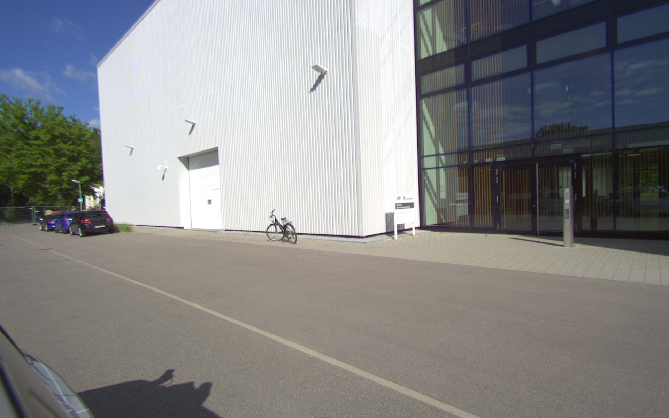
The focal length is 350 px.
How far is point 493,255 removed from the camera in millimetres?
8070

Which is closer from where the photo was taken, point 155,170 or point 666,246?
point 666,246

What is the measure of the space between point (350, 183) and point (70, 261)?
950 cm

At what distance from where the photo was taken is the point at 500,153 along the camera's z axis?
29.2m

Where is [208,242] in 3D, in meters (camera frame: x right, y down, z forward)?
(-4.88, 1.37, 14.00)

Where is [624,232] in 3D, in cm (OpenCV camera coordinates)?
(853, 69, 1006)

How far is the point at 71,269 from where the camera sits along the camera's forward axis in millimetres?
9389

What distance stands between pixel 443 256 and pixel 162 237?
14.7 m

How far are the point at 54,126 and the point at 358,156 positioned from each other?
158 ft

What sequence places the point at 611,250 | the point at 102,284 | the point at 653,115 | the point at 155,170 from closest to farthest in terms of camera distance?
1. the point at 102,284
2. the point at 611,250
3. the point at 653,115
4. the point at 155,170

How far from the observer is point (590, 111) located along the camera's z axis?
34.8 feet

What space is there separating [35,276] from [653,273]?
12.9m

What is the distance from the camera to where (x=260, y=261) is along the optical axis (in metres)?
9.00

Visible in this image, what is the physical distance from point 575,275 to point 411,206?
6.79 m

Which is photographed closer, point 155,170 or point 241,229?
point 241,229

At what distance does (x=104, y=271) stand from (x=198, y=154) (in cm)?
1268

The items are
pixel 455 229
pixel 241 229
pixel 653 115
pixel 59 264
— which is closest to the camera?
pixel 653 115

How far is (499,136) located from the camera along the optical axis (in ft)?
39.8

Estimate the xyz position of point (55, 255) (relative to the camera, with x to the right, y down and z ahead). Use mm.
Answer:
(-10572, 1780, 13413)

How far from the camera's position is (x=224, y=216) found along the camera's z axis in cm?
1787

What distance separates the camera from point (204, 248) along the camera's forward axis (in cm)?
1239

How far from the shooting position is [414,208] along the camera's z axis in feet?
41.4

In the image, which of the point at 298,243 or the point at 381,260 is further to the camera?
the point at 298,243
